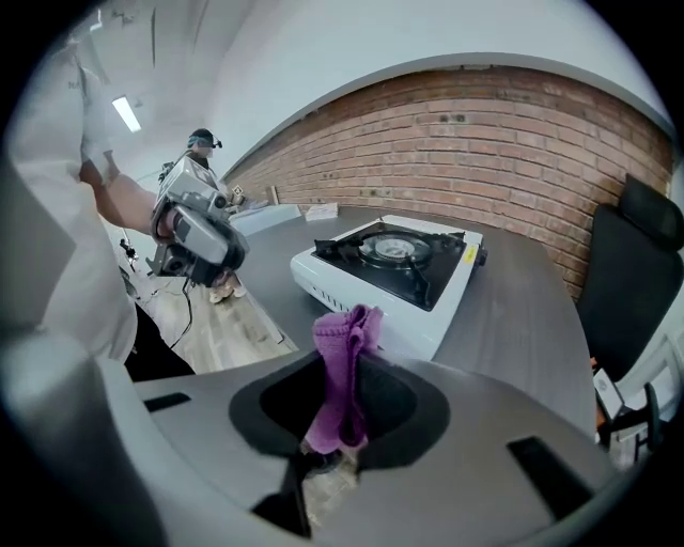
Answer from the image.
How much distance separates the camera from the surface at (364,232)? A rough figure will do.
roughly 35 cm

The stove at (390,263) or the surface at (408,347): which one is nearer the camera?
the surface at (408,347)

Who's farther from the camera here, the cloth at (343,374) or the surface at (346,188)?
the surface at (346,188)

Which has the larger distance to the camera, the surface at (329,153) or the surface at (409,260)?
the surface at (329,153)

Let me know the depth of the surface at (459,363). A rough figure will do.
roughly 17 cm

Give the depth of the surface at (394,317) relative to the camera. A rough figure will do.
roughly 16 cm

what is distance between the cloth at (343,374) and the stove at (390,263)
A rough figure will do.
roughly 17 cm

how far apart the surface at (346,188) and the surface at (409,260)
A rough figure will do.
roughly 96 cm

